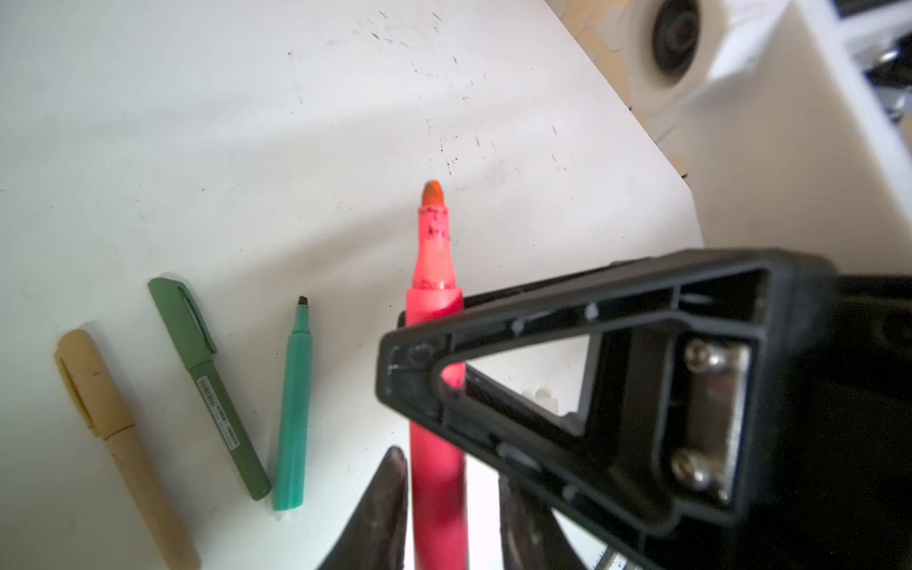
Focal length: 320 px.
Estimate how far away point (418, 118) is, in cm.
32.0
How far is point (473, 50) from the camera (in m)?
0.391
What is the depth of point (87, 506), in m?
0.157
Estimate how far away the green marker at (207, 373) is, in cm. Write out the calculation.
Real size ≈ 13.4 cm
Edge pixels: (164, 278), (264, 497)
Size in the image = √((264 − 164)² + (497 − 278)²) = 241 px
Depth = focal length × real size / size in the image = 320 × 13.4 / 241 = 17.8 cm
